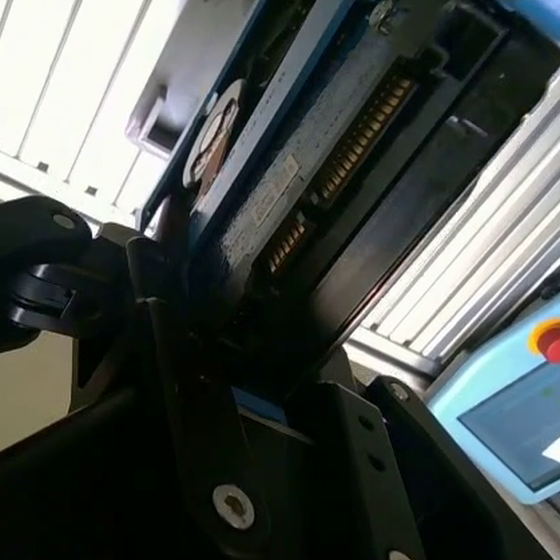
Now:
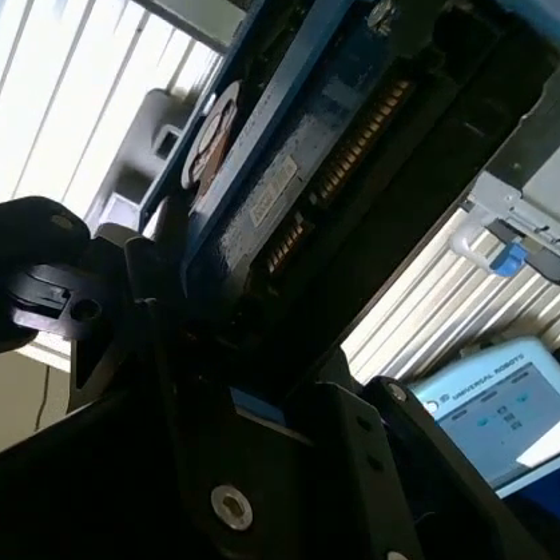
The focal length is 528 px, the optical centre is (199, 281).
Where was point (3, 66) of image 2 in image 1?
out of view
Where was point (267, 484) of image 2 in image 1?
on the gripper
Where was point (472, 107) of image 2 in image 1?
moved
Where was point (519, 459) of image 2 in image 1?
out of view
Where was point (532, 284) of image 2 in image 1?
out of view
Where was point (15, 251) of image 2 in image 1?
on the gripper
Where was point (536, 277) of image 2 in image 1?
out of view
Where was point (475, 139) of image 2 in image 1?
on the gripper
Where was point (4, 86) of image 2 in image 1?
out of view
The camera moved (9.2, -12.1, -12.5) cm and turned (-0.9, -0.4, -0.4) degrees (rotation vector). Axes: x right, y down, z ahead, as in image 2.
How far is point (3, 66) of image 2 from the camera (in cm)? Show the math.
Match in image 1: out of view, so can't triangulate
Depth by eye: about 40.9 cm
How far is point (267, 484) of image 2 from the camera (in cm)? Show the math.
Match in image 1: it moves with the camera, so can't triangulate
Depth by eye: about 7.9 cm
